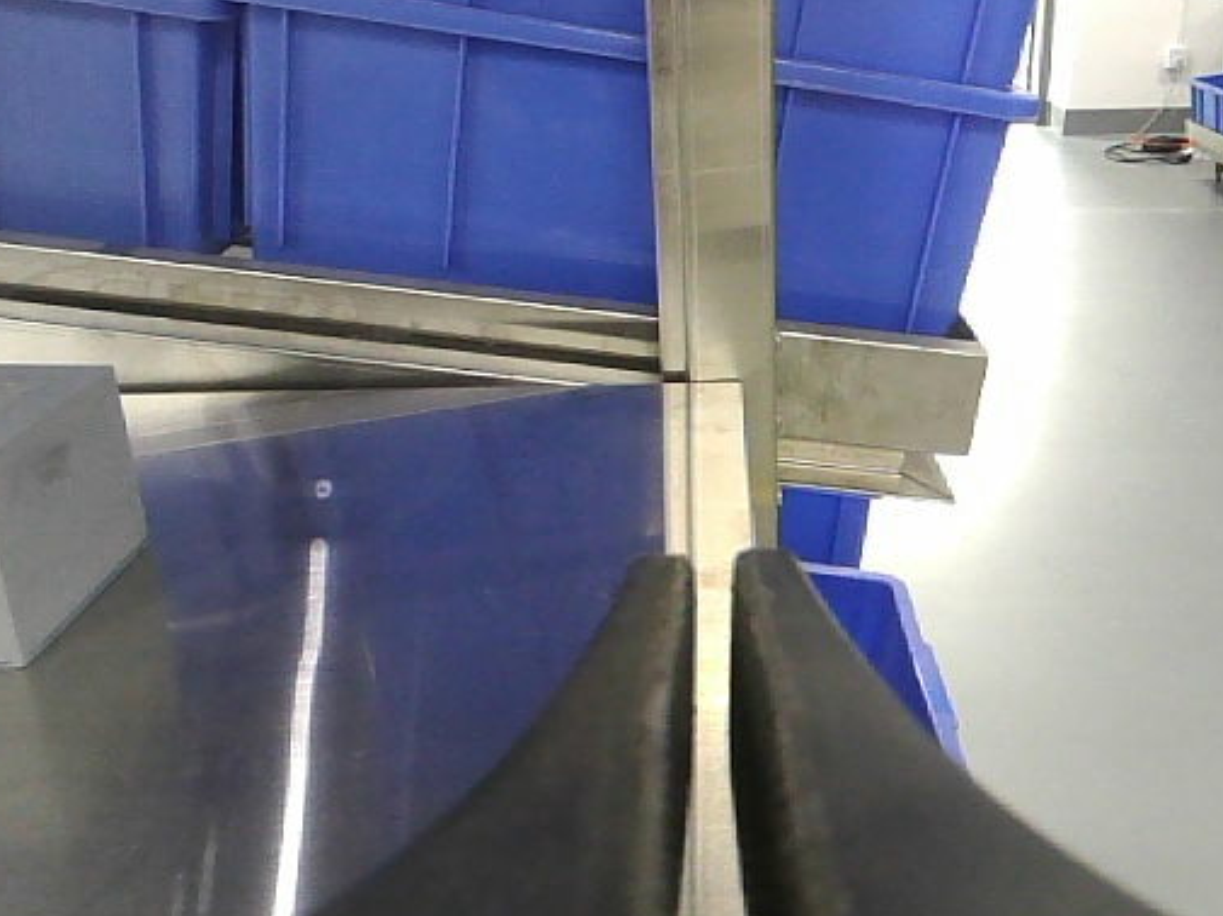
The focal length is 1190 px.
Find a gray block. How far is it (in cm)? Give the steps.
Location: (35, 488)
Edges: (37, 367), (37, 653)
Span in the image = 653 - 367 = 286 px
Real span ≈ 11.1 cm
Depth = focal length * real span / span in the image = 1190 * 11.1 / 286 = 46.2 cm
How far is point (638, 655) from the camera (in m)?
0.094
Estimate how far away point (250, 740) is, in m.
0.386
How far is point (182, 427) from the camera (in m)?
0.621
